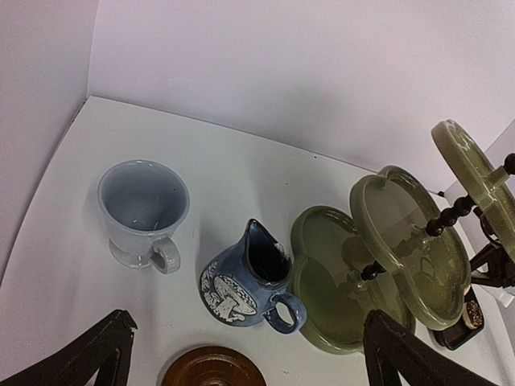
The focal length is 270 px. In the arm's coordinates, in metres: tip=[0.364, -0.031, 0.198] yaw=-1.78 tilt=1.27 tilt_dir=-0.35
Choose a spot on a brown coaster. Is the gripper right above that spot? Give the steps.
Brown coaster: pixel (212, 365)
Spot straight below the gripper: (170, 373)
Error right in the picture: about 0.041 m
Error up in the picture: about 0.014 m
Picture right, in the arm's axes = (cos(yaw), sin(yaw)) = (cos(-1.78), sin(-1.78)) = (-0.208, -0.978)
Picture up, in the arm's axes = (-sin(yaw), cos(yaw)) = (0.978, -0.208)
Move = error right * picture right + error up * picture up = 0.041 * (-0.208, -0.978) + 0.014 * (0.978, -0.208) = (0.005, -0.043) m
Target = tip + move = (0.364, -0.031) + (0.005, -0.043) = (0.369, -0.074) m
Length of the move = sqrt(0.005^2 + (-0.043)^2) = 0.043 m
Lined up (within 0.02 m)? 0.043 >= 0.02, so no
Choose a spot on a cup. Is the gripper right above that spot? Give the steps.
Cup: pixel (143, 197)
Spot straight below the gripper: (170, 373)
Error right in the picture: about -0.064 m
Error up in the picture: about 0.163 m
Picture right, in the arm's axes = (cos(yaw), sin(yaw)) = (cos(-1.78), sin(-1.78)) = (-0.208, -0.978)
Picture up, in the arm's axes = (-sin(yaw), cos(yaw)) = (0.978, -0.208)
Move = error right * picture right + error up * picture up = -0.064 * (-0.208, -0.978) + 0.163 * (0.978, -0.208) = (0.173, 0.029) m
Target = tip + move = (0.364, -0.031) + (0.173, 0.029) = (0.537, -0.002) m
Length of the move = sqrt(0.173^2 + 0.029^2) = 0.175 m
Lined up (within 0.02 m)? 0.175 >= 0.02, so no
